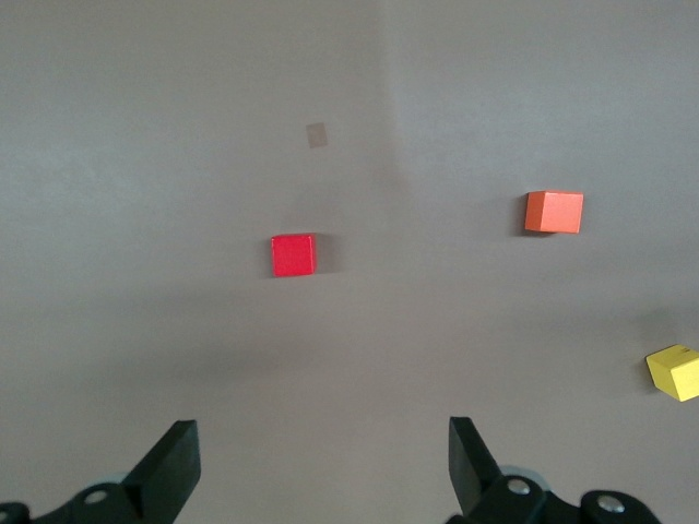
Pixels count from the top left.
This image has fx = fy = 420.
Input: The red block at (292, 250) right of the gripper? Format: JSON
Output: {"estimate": false}
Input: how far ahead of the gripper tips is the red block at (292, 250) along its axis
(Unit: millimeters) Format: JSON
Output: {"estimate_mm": 356}
